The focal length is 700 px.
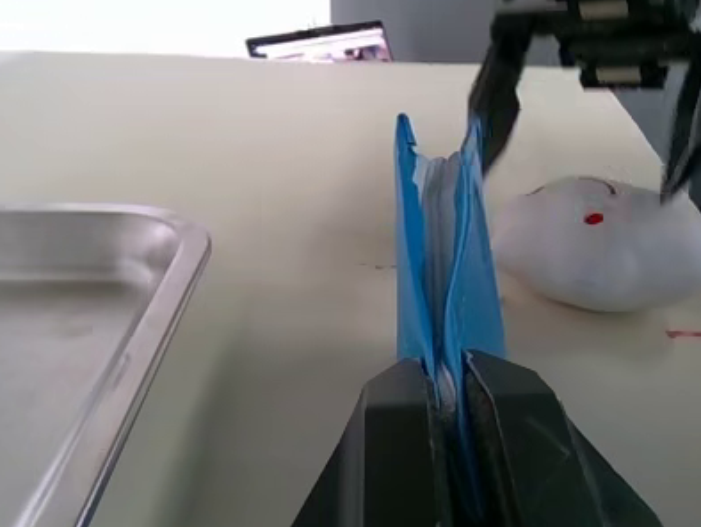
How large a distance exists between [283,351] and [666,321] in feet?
0.48

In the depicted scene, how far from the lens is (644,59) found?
281 mm

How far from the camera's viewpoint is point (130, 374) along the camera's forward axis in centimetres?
20.7

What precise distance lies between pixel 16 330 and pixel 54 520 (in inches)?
5.31

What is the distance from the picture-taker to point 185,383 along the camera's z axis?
0.774ft

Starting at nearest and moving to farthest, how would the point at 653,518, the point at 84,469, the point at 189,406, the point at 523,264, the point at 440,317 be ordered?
1. the point at 653,518
2. the point at 440,317
3. the point at 84,469
4. the point at 189,406
5. the point at 523,264

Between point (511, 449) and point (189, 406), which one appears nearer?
point (511, 449)

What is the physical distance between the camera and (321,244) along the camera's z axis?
1.076 ft

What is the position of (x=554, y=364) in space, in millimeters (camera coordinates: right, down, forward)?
(71, 35, 242)

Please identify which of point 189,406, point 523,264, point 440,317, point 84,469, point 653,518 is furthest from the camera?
point 523,264

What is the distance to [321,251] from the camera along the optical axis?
0.32 meters

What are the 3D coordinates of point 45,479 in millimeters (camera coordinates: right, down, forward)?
(-86, 61, 196)

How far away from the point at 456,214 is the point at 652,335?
160 millimetres

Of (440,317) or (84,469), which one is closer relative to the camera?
(440,317)

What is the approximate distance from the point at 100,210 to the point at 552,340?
0.20 metres

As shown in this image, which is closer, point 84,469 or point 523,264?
point 84,469

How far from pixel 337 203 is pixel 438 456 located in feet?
1.01

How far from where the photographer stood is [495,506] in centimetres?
6.5

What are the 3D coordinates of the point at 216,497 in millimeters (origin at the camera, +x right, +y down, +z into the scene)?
(-37, 64, 189)

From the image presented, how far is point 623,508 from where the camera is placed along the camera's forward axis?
0.211ft

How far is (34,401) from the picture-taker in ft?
0.76

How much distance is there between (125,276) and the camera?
30.2cm

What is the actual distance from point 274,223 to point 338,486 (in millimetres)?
289
